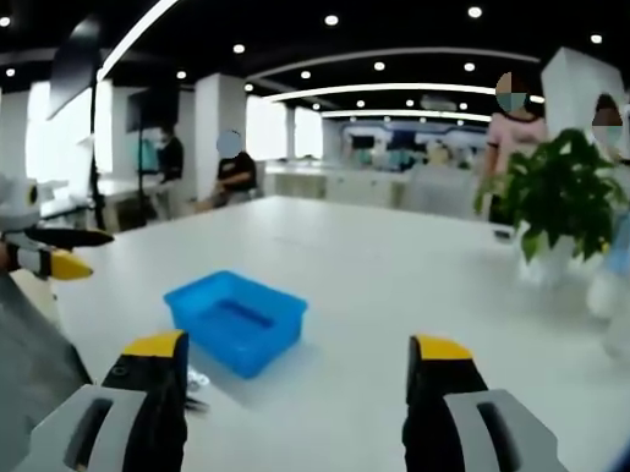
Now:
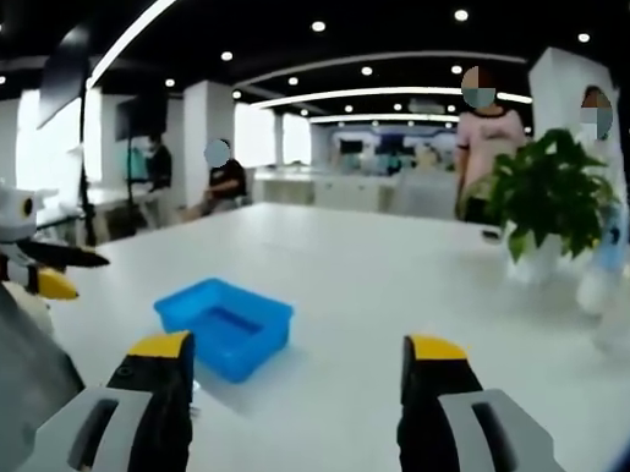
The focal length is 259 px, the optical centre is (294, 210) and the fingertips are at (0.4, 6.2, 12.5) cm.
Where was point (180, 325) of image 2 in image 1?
[190, 319]
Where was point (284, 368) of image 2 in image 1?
[295, 364]
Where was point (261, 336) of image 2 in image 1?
[273, 331]
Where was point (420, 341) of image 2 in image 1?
[426, 342]
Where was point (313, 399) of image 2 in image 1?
[324, 395]
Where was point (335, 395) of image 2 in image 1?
[345, 392]
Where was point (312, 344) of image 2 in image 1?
[323, 339]
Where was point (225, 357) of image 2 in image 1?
[238, 351]
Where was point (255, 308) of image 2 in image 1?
[267, 302]
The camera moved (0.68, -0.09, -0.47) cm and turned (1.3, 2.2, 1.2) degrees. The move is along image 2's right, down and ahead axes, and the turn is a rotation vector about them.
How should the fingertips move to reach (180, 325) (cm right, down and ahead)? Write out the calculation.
Match in image 1: (190, 319)
Lens distortion: too large to triangulate
Estimated depth ≈ 28.7 cm
Right of the camera ≈ -14.7 cm
Down from the camera ≈ 14.8 cm
From the fingertips = (right, down, depth) - fingertips = (-14.7, 14.8, 28.7) - (0.4, 6.2, 12.5) = (-15.1, 8.6, 16.2) cm
Between the fingers? no
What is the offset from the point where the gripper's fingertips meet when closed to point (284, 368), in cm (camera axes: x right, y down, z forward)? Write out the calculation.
Match in image 1: (295, 364)
Lens distortion: too large to triangulate
Estimated depth ≈ 27.5 cm
Right of the camera ≈ -1.2 cm
Down from the camera ≈ 19.4 cm
From the fingertips = (right, down, depth) - fingertips = (-1.2, 19.4, 27.5) - (0.4, 6.2, 12.5) = (-1.6, 13.2, 15.0) cm
Between the fingers? no
